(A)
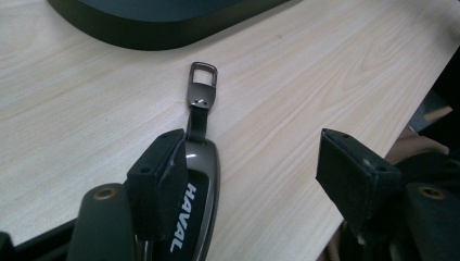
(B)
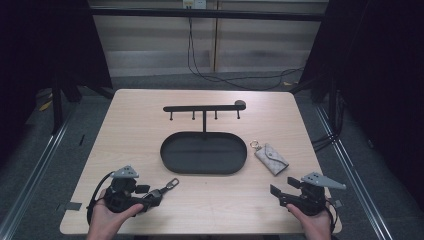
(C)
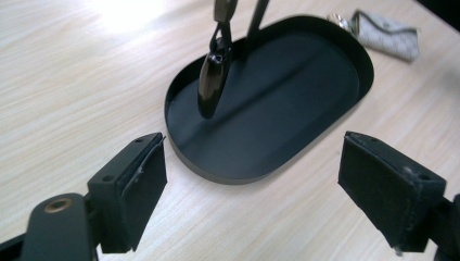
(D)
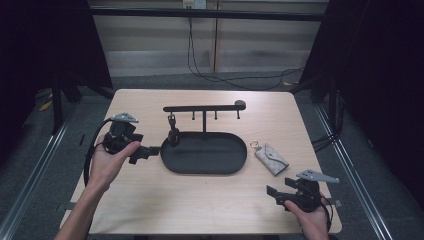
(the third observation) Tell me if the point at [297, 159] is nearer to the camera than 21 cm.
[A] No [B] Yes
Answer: [A]
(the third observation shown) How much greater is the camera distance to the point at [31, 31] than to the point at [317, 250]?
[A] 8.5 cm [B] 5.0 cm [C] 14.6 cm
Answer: [B]
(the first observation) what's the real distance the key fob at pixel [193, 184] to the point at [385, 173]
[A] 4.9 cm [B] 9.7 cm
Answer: [B]
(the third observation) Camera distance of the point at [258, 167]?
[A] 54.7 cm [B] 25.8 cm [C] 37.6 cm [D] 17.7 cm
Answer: [B]
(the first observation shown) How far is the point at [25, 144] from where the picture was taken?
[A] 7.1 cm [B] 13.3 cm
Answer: [B]
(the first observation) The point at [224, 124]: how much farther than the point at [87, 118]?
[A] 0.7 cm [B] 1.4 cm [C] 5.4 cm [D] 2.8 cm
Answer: [D]
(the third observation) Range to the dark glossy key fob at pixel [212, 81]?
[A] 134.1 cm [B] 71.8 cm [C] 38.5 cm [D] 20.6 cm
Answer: [D]
